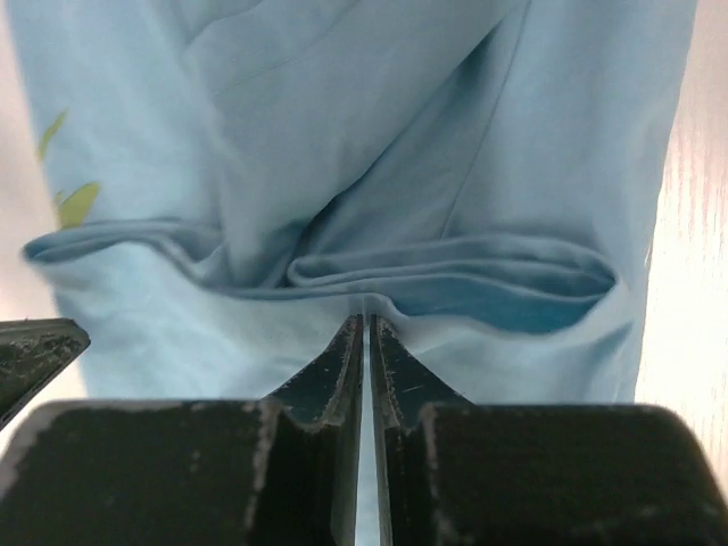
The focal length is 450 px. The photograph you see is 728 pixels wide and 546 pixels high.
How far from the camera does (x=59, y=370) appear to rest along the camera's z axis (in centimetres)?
18.2

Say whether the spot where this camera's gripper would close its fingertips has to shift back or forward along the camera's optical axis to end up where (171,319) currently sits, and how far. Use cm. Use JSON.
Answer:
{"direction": "forward", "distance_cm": 5.9}

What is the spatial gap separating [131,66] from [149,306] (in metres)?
0.106

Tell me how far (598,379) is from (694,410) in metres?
0.040

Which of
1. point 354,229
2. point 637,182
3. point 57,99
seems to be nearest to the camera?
point 637,182

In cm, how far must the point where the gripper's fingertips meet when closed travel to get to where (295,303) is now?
3.0

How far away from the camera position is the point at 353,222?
16.0 centimetres

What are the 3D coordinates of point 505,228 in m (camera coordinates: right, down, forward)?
(0.048, -0.013, 0.145)

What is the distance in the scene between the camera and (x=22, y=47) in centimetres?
19.2

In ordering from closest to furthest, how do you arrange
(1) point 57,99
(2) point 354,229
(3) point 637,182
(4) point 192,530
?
(4) point 192,530, (3) point 637,182, (2) point 354,229, (1) point 57,99

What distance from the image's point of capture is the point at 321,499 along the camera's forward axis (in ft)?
0.172

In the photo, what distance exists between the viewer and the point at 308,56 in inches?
5.63

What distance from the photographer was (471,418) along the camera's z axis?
0.031m

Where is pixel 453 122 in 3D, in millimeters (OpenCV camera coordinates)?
(30, -48, 143)

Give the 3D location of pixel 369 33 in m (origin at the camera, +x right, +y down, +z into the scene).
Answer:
(0.002, -0.072, 0.134)

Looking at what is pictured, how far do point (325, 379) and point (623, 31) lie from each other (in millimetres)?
122

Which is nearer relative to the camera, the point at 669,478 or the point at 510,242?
the point at 669,478

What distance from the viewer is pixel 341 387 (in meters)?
0.085

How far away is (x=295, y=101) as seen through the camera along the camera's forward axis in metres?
0.148

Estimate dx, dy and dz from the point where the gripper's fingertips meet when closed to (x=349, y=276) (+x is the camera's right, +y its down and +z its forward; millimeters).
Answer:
(-3, -14, 12)

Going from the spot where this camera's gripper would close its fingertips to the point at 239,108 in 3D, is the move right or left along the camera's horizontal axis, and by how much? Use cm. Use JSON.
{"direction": "left", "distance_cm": 4.1}

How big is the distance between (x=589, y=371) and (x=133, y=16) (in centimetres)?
21.1

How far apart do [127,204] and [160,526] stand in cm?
20.0

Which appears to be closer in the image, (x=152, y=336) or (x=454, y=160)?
(x=454, y=160)

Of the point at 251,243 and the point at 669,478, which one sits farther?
the point at 251,243

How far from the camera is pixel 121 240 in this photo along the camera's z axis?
200 millimetres

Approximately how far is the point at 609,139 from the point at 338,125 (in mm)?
83
